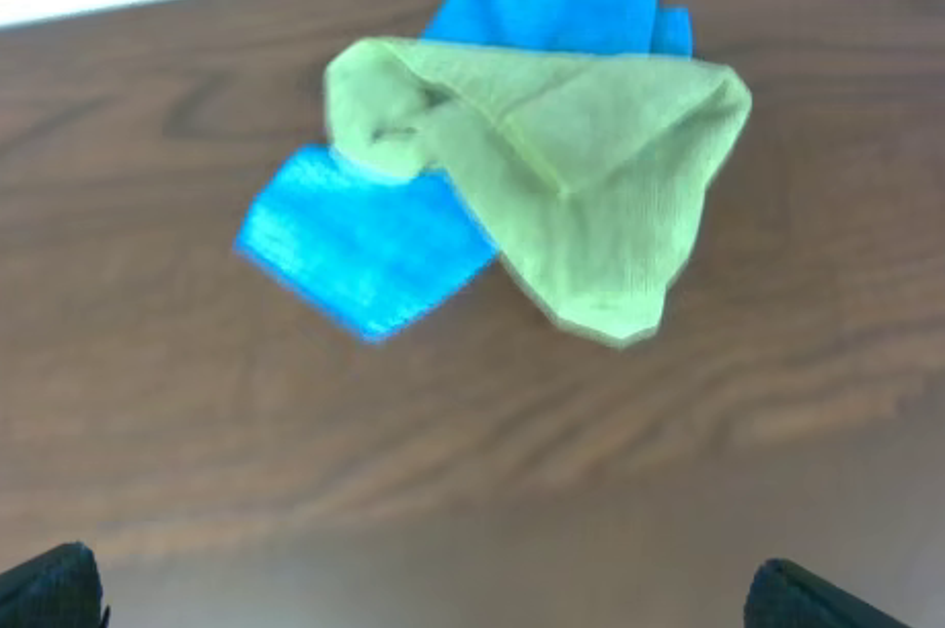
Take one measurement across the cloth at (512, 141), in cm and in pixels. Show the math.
Real span ≈ 22.7 cm
Edge pixels: (331, 66), (699, 220)
Apparent span = √((699 − 331)² + (220 − 66)²) = 399 px
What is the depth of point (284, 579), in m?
0.35
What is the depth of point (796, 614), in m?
0.08
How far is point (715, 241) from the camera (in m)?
0.39
